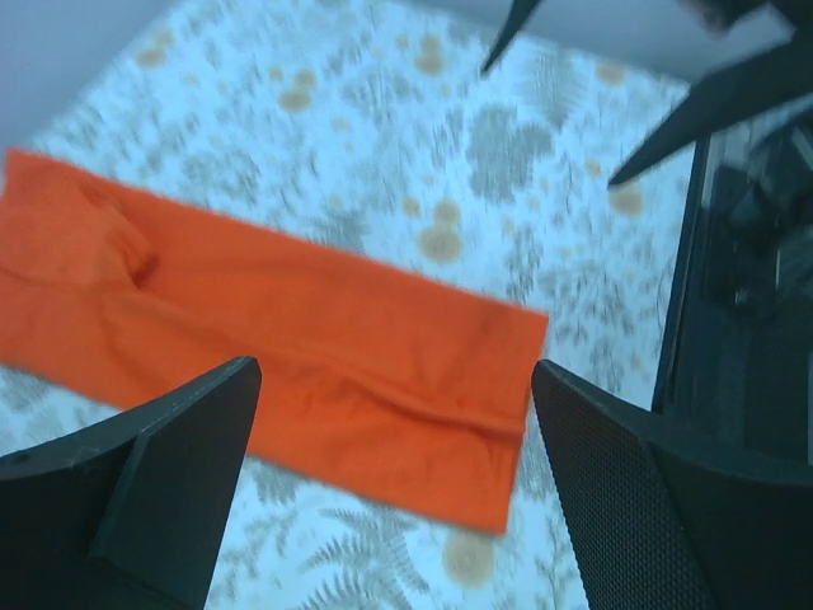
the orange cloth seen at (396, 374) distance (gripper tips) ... 298mm
